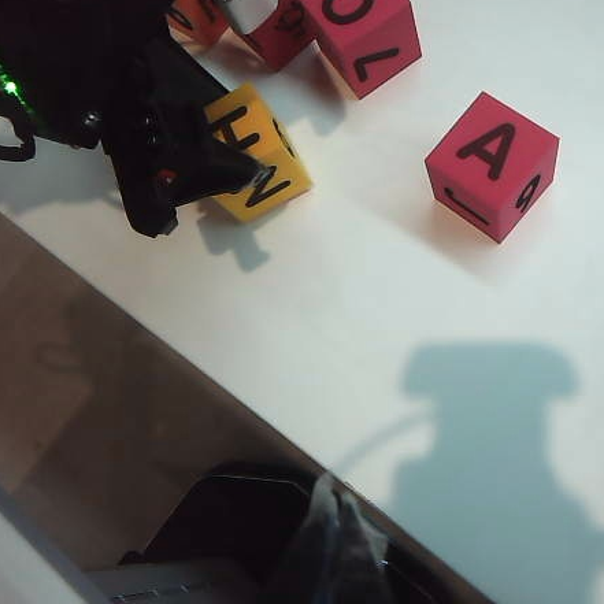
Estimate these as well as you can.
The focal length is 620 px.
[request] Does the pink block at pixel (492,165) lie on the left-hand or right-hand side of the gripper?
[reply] Right.
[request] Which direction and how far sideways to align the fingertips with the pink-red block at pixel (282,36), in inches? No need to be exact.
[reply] 3 in to the left.
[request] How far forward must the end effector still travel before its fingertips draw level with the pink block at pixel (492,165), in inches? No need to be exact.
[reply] 10 in.
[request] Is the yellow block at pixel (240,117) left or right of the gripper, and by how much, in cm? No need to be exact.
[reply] 8 cm to the left.
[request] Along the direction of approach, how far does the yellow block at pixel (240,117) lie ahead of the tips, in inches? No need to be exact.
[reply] 11 in.
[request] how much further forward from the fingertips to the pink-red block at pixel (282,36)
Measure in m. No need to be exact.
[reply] 0.36 m.
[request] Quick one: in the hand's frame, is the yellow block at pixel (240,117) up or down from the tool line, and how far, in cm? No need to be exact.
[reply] 3 cm down.
